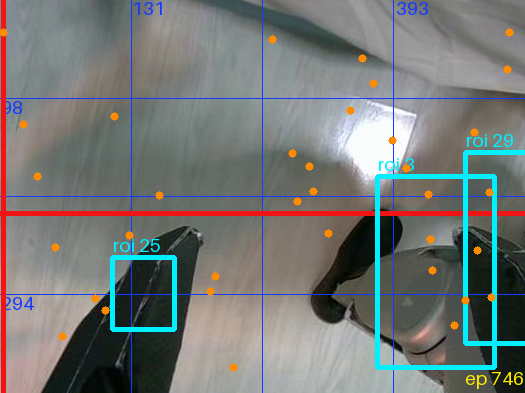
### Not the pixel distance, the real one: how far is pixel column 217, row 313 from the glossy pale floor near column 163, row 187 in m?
0.209

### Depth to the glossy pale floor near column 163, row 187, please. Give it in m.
0.665

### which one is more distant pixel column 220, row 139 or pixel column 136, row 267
pixel column 220, row 139

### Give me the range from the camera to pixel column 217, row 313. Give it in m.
0.694

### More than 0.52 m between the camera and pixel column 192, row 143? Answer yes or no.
yes

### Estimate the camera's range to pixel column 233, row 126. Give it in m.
0.644

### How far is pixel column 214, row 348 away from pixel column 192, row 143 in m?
0.319

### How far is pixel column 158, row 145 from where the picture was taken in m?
0.656

